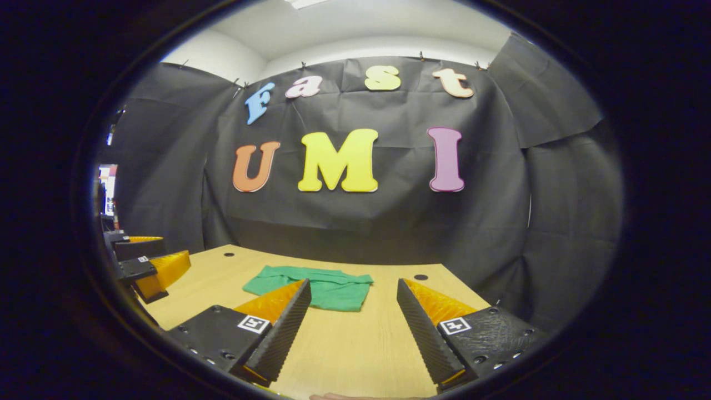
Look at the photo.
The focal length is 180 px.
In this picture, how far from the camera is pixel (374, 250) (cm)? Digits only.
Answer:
73.5
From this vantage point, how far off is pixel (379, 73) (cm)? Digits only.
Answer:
76.8
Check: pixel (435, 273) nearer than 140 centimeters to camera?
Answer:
Yes.
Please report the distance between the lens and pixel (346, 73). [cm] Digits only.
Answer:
79.7
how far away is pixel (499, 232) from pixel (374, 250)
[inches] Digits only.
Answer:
22.4
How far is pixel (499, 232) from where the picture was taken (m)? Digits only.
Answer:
0.576
